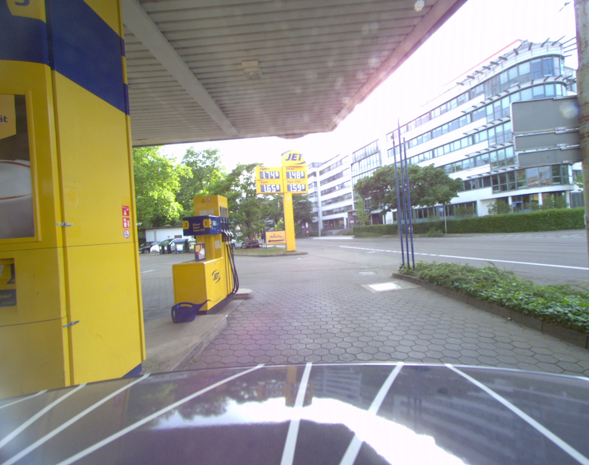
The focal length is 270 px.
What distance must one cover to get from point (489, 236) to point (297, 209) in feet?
149

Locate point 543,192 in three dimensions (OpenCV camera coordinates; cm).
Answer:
(2871, -461, 2924)

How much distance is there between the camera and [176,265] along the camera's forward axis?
58.6 ft

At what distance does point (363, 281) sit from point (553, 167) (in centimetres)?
560

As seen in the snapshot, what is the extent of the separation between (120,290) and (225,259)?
3.35 metres

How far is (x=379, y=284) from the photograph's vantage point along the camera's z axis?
8.08 m

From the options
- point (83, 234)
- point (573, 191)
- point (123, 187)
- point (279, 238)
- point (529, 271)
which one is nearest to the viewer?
point (83, 234)

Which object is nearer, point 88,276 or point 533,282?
point 88,276

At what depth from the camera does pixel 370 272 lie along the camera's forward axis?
1060 cm

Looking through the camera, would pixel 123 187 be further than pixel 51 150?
Yes

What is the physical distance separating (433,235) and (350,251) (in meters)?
13.7

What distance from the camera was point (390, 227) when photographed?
1634 inches

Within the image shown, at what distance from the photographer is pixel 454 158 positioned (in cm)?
3862

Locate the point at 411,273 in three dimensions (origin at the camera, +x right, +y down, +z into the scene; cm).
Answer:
(351, 122, 783)

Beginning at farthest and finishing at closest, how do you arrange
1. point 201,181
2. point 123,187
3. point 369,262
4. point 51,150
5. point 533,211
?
point 201,181, point 533,211, point 369,262, point 123,187, point 51,150

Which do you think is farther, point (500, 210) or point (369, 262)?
point (500, 210)

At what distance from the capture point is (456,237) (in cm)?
2601

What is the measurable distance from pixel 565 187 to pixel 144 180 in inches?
1976

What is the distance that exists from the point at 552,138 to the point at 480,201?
1400 inches

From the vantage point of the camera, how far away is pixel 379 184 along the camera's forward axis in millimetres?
32653

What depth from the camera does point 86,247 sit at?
7.65ft

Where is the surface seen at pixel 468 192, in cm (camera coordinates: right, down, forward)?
(2490, -560, 3687)

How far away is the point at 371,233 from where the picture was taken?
3986 centimetres
